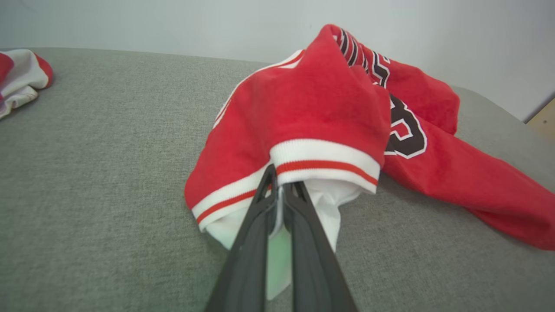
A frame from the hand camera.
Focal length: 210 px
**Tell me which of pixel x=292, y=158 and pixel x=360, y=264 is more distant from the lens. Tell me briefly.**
Pixel x=360, y=264, I'd say.

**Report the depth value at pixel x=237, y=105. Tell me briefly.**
12.3 cm.

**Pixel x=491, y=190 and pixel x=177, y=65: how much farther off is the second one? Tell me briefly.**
That's about 9.6 cm.

